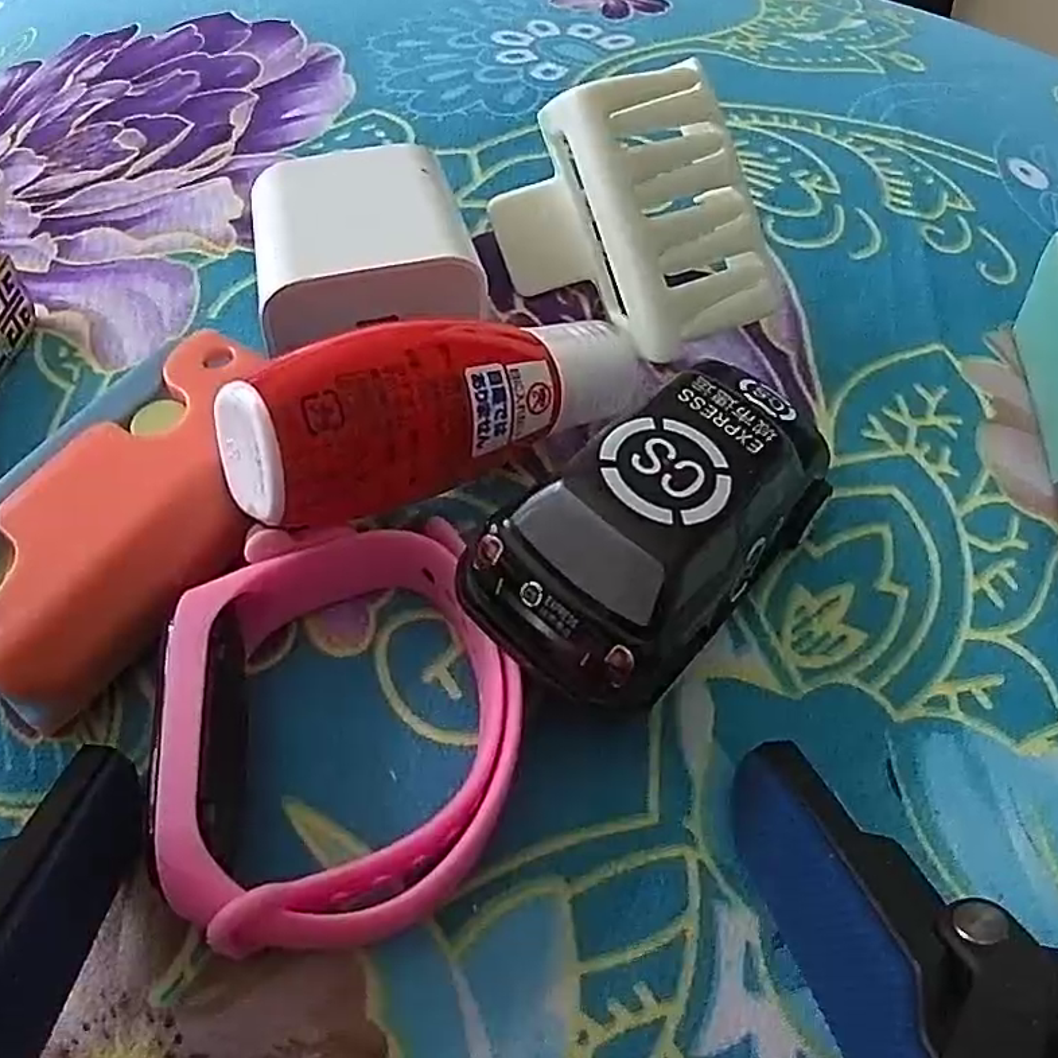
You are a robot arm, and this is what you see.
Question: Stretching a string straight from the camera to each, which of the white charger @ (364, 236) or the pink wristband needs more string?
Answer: the white charger

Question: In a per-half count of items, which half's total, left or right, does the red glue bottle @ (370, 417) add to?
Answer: left

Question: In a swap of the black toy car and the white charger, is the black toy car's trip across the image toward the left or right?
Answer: left

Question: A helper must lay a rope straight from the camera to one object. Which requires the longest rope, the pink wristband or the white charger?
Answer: the white charger

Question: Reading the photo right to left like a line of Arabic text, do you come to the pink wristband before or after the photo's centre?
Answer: after

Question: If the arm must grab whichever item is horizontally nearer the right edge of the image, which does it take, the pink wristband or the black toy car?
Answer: the black toy car

